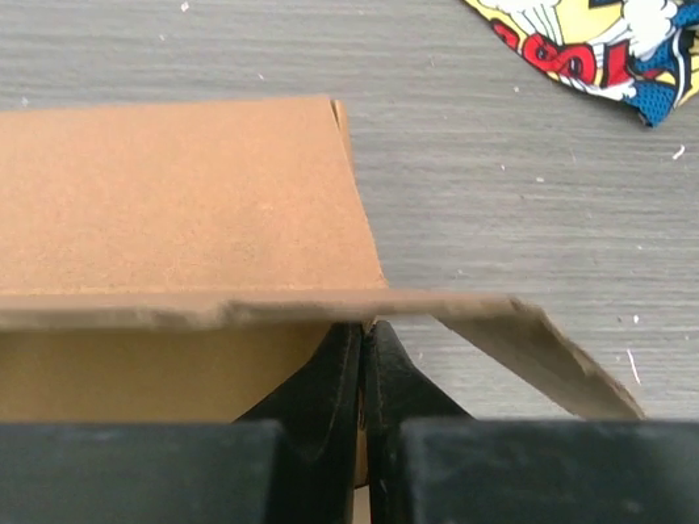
Q1. is pixel <582, 457> more distant from the lens than pixel <602, 89>
A1. no

Q2. is pixel <222, 16> more distant from the lens than pixel <418, 355>
A2. yes

Q3. is pixel <506, 281> more distant from the lens than pixel <626, 16>
A3. no

